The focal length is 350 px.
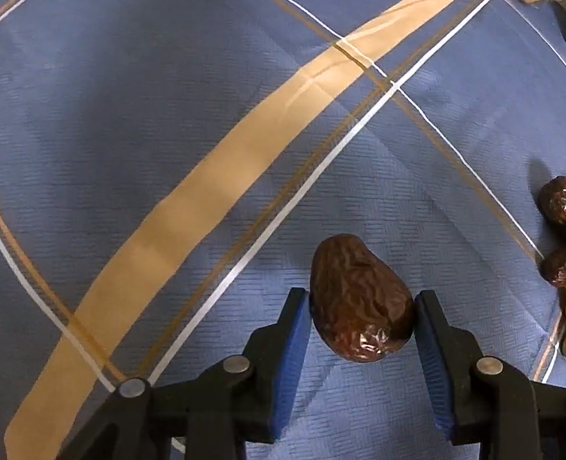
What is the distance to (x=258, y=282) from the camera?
15.6 cm

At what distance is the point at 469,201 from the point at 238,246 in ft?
0.446

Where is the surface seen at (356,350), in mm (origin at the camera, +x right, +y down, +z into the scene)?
(22, 38, 106)

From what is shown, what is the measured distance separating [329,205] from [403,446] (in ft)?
0.431

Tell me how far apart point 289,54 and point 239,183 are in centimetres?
8.3

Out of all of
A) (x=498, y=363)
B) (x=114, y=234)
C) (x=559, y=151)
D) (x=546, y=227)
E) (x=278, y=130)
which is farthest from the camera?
(x=559, y=151)

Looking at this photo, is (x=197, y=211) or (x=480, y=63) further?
(x=480, y=63)

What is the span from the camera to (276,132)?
0.172m

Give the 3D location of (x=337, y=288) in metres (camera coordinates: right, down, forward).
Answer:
(0.017, 0.019, 0.110)

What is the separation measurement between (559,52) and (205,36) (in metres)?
0.362

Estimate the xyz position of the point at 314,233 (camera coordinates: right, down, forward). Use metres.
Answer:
(0.015, 0.002, 0.166)

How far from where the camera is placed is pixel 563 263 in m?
0.174

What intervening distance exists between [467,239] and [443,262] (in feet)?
0.078

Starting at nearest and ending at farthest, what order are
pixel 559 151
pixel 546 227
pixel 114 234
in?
1. pixel 114 234
2. pixel 546 227
3. pixel 559 151

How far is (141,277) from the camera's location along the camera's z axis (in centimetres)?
14.6

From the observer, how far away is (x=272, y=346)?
0.289ft

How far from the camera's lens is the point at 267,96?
176mm

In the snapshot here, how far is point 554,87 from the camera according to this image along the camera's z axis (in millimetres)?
238

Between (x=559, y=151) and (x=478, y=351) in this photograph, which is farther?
(x=559, y=151)

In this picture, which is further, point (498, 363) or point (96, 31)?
point (96, 31)

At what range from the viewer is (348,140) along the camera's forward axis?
18.0 centimetres

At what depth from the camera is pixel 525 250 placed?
0.191m

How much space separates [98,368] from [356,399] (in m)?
0.119
